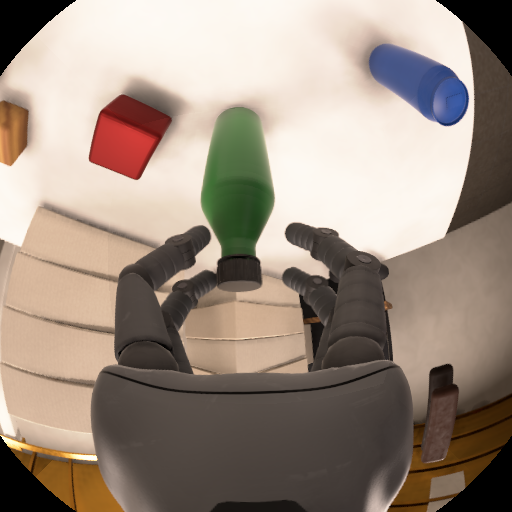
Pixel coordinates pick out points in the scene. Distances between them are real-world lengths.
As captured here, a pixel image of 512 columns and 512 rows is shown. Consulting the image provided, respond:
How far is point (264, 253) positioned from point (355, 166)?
0.399 meters

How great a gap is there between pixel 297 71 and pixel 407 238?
0.702 metres

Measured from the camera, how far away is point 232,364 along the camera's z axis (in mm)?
543

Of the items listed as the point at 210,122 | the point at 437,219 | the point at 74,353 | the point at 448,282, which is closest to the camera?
the point at 210,122

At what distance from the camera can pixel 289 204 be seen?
1.280ft

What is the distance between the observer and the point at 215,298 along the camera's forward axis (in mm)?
693

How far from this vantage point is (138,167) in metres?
0.194

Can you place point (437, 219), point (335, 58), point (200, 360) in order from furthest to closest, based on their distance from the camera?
1. point (200, 360)
2. point (437, 219)
3. point (335, 58)

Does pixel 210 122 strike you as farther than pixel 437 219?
No

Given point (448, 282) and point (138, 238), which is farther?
point (448, 282)

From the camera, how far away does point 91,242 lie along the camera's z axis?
0.351 metres

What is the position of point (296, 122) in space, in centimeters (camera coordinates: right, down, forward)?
(5.7, -18.7, 21.3)

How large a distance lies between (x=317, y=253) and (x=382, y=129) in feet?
0.908

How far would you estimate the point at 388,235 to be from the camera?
1.768 ft

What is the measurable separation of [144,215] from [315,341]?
4.357 ft

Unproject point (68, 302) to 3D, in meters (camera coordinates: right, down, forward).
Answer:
(-0.421, 0.104, 0.263)

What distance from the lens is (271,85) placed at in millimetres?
162

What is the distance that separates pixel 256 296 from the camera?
0.701 m

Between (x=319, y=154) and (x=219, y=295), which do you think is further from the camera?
(x=219, y=295)

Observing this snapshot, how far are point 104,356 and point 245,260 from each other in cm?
43.1

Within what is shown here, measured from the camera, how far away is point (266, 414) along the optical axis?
0.023 metres

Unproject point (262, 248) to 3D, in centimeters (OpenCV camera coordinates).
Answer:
(2.0, -2.3, 58.3)
